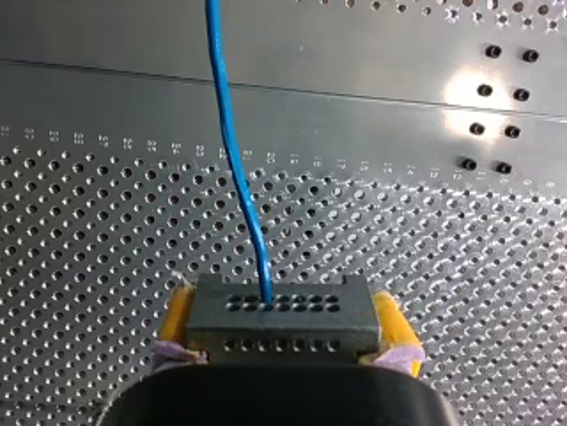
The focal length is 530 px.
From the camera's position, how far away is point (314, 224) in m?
0.467

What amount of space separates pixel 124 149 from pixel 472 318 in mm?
346

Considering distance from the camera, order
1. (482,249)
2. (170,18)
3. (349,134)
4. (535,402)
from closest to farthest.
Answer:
(170,18) < (349,134) < (482,249) < (535,402)

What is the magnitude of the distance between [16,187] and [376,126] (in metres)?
0.307

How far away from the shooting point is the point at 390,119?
1.453 feet

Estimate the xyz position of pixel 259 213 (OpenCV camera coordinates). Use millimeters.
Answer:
(-21, 1, 463)

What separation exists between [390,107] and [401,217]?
96 mm

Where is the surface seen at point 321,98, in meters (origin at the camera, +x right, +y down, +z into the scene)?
(0.031, -0.093, 0.437)

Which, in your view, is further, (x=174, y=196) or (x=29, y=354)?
(x=29, y=354)

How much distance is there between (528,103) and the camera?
442mm

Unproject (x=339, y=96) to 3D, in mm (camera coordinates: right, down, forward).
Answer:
(45, -95, 438)

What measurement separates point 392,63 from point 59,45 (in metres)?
0.263

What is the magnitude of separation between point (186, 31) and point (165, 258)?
19.2 cm

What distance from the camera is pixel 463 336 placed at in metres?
0.501

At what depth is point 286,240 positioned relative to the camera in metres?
0.471

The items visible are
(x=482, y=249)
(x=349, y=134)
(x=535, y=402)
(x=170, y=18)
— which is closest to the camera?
(x=170, y=18)

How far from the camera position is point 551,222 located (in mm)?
473

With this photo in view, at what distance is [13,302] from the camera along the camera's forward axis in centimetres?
48.2

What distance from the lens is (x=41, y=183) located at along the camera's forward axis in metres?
0.452

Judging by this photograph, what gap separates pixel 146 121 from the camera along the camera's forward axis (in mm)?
440

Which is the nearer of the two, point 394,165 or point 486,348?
point 394,165

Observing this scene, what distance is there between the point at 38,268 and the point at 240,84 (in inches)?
9.56

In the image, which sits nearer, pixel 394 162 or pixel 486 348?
pixel 394 162
